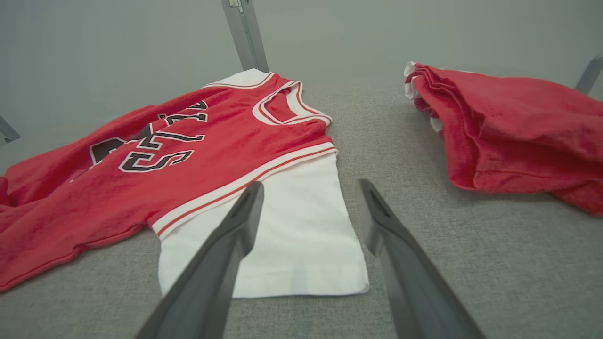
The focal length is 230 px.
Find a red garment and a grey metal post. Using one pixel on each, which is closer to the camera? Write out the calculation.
Red garment: at (522, 124), depth: about 13.9 cm
Grey metal post: at (248, 24), depth: about 60.0 cm
Comparison: 13.9 < 60.0
Closer to the camera: red garment
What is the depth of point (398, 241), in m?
0.075
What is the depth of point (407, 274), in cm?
6.6
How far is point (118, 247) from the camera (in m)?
0.184
